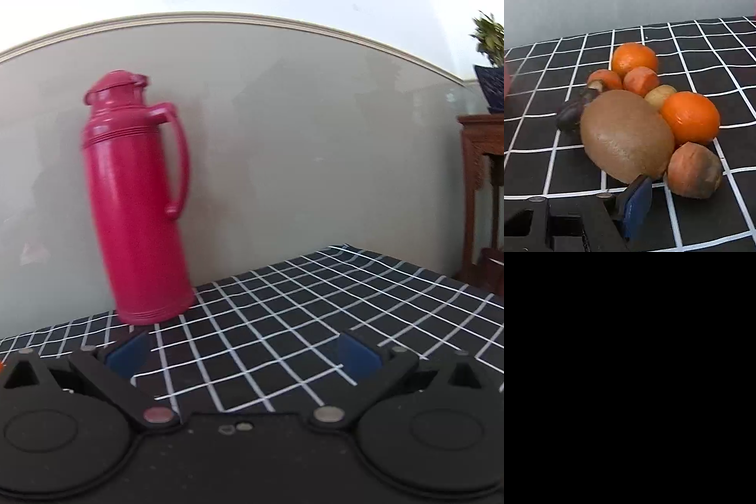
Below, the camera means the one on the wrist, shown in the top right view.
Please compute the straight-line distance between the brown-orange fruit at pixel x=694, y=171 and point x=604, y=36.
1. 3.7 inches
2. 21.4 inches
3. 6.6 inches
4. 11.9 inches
4
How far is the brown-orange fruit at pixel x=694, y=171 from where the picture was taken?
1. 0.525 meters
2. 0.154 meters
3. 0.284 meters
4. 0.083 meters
2
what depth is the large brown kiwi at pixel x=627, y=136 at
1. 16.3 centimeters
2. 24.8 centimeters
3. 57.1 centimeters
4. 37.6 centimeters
1
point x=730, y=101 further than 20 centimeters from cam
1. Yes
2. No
1
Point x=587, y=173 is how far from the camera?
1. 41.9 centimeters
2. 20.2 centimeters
2
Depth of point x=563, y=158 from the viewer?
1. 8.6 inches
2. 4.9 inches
1
